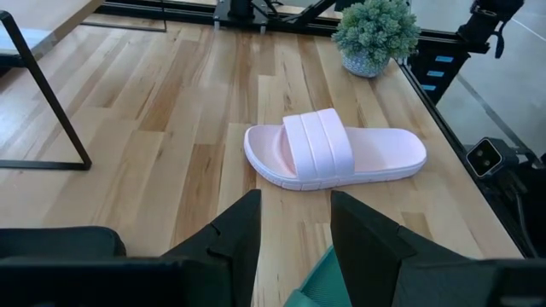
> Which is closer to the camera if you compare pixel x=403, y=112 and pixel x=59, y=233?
Pixel x=59, y=233.
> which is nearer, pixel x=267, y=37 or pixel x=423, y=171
Pixel x=423, y=171.
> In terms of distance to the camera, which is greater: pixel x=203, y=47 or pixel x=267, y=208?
Pixel x=203, y=47.
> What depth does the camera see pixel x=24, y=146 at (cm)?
35 cm.
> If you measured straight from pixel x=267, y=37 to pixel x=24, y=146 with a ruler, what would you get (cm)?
50 cm.
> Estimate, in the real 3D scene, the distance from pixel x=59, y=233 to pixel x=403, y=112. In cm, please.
51 cm.
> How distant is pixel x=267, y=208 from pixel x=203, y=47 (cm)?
41 cm.
